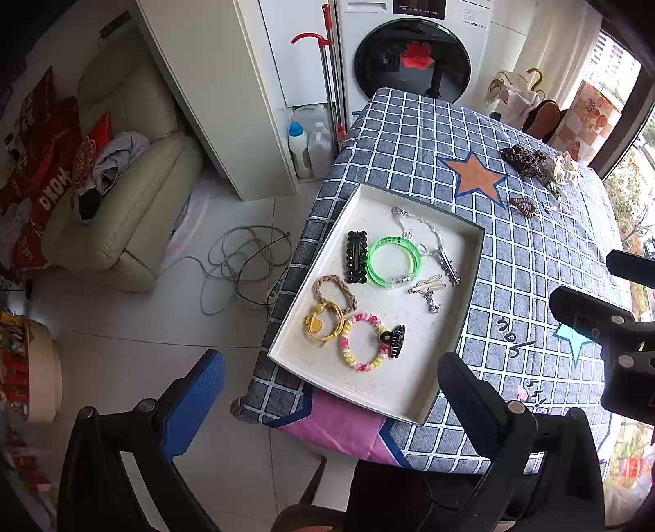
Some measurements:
Input: Estimate the distance from the camera to the checked tablecloth at column 532, row 253. Give it in inches. Format: JSON
Output: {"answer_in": 13.2}
Input: How far is the black hair clip at column 356, row 257 located from pixel column 305, row 157, in inches? Format: JSON
Output: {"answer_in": 33.7}
Input: how far away is the cream sofa at column 130, row 197 from the camera in this shot
Give it in inches. Format: JSON
Output: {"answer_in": 23.0}
Input: Estimate the camera's range to the white tray at column 410, row 381. Give it in inches. Format: JSON
Output: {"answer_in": 11.6}
Input: Roughly how far is the white tray at column 410, row 381 from the mop at column 332, row 82 in the actual scene, in inches? Format: JSON
Output: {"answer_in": 36.1}
Input: Need the farther of the mop at column 332, row 82 and pixel column 323, row 361 from the camera. Format: JSON
Output: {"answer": "mop at column 332, row 82"}
Input: I want to know how far the black hair clip at column 356, row 257 is from the camera. Give it in inches. Format: JSON
Output: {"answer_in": 13.9}
